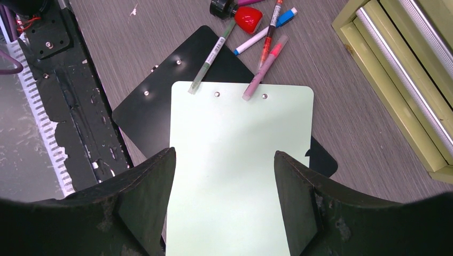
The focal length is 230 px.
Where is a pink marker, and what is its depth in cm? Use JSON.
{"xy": [279, 46], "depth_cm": 35.0}
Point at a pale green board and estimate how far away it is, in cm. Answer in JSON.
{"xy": [230, 132], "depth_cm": 36.0}
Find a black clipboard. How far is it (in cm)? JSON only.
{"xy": [140, 116], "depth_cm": 37.6}
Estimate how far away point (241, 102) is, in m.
0.356
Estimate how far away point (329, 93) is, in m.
0.355
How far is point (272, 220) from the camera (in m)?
0.358
